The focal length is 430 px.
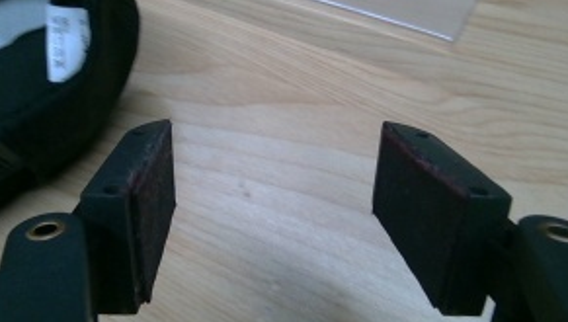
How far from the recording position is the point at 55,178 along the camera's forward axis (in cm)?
16.4

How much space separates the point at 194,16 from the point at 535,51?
16.1 centimetres

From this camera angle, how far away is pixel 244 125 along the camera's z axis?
0.176 m

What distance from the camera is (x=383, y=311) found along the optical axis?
0.453ft

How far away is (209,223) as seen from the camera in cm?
15.3

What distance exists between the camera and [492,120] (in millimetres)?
177

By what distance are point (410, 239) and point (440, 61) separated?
126mm

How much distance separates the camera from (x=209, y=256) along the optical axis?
147 millimetres

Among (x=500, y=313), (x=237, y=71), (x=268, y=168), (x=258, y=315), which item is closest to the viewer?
(x=500, y=313)

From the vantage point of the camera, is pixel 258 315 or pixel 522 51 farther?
pixel 522 51

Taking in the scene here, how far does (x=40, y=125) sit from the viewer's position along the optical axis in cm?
13.4

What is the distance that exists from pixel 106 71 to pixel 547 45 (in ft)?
0.624

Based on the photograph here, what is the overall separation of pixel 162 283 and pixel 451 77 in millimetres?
145

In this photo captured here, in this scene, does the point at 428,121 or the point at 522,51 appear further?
the point at 522,51

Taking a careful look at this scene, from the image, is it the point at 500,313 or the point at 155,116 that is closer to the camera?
the point at 500,313

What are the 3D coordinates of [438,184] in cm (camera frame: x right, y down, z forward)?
(2.8, 0.4, 8.2)

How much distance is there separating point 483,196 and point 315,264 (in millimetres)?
80

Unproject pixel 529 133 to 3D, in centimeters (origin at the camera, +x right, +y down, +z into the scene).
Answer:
(9.5, -1.1, 17.4)

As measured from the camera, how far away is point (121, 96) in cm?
18.5

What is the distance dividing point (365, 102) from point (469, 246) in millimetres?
112

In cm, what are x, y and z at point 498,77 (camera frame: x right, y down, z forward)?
(9.1, -3.6, 18.9)

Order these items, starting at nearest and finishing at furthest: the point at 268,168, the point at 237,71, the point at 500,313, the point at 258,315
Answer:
the point at 500,313, the point at 258,315, the point at 268,168, the point at 237,71

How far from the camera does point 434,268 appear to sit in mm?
84
